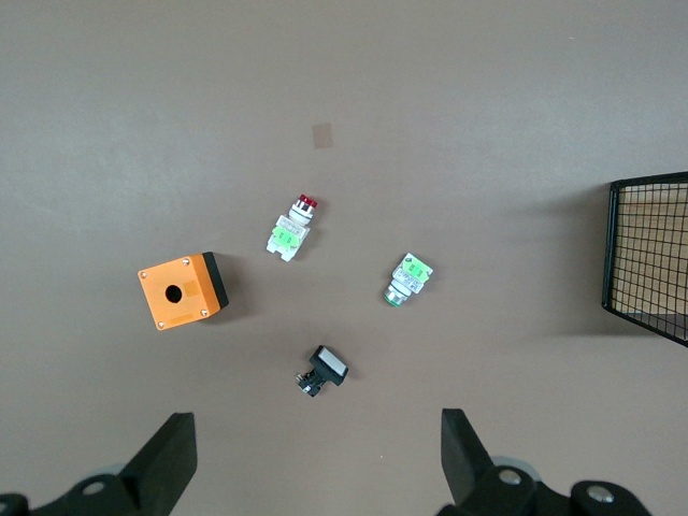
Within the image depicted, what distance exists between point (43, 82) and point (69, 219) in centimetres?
18.1

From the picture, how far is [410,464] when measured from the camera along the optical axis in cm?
57.1

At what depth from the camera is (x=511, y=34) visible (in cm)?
48.4

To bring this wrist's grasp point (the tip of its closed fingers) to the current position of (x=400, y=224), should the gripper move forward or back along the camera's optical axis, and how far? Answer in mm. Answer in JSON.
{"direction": "forward", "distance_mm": 362}

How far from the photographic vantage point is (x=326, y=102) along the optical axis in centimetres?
51.4

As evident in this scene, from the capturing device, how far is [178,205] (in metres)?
0.549

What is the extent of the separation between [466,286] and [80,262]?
525mm

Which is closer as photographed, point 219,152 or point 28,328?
point 219,152

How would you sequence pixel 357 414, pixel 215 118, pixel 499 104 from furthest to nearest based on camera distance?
pixel 357 414 > pixel 215 118 > pixel 499 104

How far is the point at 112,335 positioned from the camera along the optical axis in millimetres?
585

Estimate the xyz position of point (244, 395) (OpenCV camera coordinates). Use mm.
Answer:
(-143, 184, 579)

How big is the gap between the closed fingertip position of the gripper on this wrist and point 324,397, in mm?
422

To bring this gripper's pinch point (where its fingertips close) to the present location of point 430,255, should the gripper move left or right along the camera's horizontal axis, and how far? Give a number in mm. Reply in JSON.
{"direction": "right", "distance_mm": 116}

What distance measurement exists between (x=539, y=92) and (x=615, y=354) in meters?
0.339

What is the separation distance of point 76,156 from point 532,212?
597mm

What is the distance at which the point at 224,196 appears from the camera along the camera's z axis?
542mm

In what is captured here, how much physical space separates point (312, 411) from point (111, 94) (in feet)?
1.633

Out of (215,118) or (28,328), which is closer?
(215,118)

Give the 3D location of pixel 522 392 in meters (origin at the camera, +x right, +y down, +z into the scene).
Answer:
(0.230, 0.170, 0.542)

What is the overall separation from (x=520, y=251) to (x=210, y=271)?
392mm

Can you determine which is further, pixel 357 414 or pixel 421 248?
pixel 357 414

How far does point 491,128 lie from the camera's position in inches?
19.71

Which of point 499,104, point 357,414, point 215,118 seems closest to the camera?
point 499,104

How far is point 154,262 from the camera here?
0.564 metres

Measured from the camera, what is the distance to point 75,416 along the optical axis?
0.608 metres

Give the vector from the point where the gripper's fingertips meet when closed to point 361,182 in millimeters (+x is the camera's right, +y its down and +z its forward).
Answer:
(28, -163, 359)

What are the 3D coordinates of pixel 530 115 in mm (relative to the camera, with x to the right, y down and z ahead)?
(219, -176, 495)
